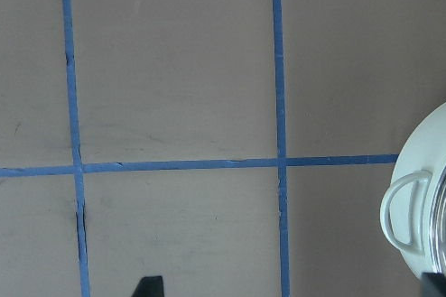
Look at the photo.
| the pot at pixel (426,150) axial distance ahead of gripper | 23 cm |
| shift to point the gripper at the pot at pixel (426,150) | 15 cm right / 2 cm up |
